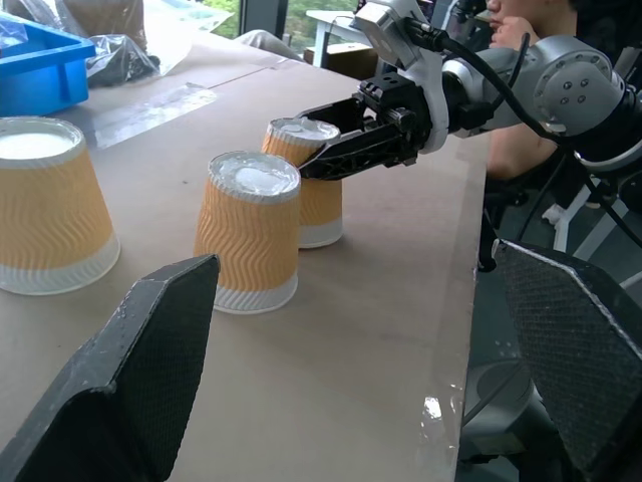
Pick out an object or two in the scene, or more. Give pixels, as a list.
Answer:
- person [512,29]

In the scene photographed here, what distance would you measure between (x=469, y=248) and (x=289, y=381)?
21.4 cm

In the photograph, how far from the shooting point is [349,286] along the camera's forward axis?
290 mm

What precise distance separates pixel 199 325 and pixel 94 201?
0.196 m

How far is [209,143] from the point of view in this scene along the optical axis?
0.435m

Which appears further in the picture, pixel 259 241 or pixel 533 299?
pixel 259 241

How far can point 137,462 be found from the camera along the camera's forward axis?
0.061 metres

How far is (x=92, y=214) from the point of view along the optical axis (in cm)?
23.9

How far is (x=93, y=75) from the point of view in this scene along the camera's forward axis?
1.597 feet

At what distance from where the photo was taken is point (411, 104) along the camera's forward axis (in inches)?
10.87

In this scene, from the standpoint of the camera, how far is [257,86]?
2.020 ft

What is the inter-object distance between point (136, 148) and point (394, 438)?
0.356 meters

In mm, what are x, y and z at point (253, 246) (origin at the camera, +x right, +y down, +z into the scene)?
(-41, 3, 239)

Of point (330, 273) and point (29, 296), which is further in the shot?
point (330, 273)

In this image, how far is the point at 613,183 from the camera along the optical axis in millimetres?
330

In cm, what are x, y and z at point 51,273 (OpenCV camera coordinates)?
(-15.7, 1.9, 22.9)

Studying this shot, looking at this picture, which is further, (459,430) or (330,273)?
(330,273)

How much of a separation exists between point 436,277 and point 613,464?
258mm
